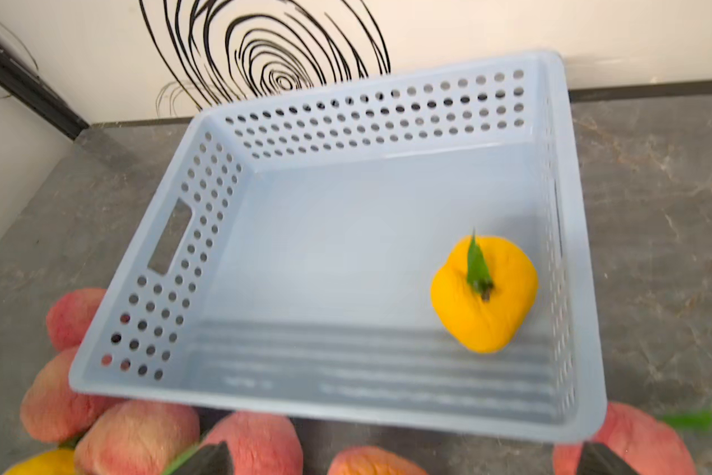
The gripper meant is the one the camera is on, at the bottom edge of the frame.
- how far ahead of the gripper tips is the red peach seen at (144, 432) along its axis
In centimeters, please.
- The approach-axis offset between the TCP and the red peach seen at (144, 432) is 10.7 cm.
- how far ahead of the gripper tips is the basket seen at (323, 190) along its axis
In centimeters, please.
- The approach-axis offset between the TCP and the basket seen at (323, 190) is 30.8 cm.
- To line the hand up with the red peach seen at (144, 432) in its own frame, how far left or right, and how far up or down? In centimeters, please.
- To line the gripper up with the red peach seen at (144, 432) in its own frame, it should move 17.3 cm to the left and 12.6 cm down.
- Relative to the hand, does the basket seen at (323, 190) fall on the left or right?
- Relative to the gripper, the basket seen at (323, 190) is on the left.
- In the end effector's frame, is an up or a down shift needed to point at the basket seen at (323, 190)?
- In the gripper's own frame, pointing straight at the basket seen at (323, 190) requires the gripper to move down.
